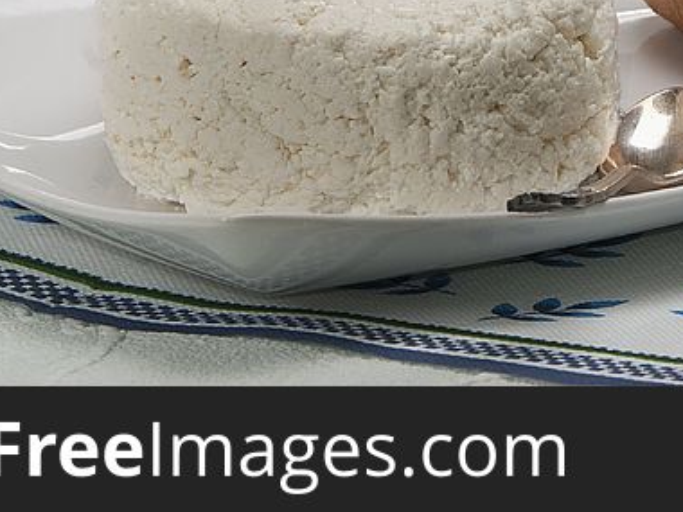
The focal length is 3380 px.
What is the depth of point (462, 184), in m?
0.666
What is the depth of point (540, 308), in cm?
66.8
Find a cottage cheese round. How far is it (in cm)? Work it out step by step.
Pixel: (354, 58)
Endpoints: (103, 54), (613, 58)
Span in the image = sqrt((613 - 103)^2 + (58 - 54)^2) = 510 px
Physical span: about 10.1 cm
Depth = focal length * physical span / span in the image = 3380 * 10.1 / 510 = 66.9 cm
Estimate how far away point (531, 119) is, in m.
0.669
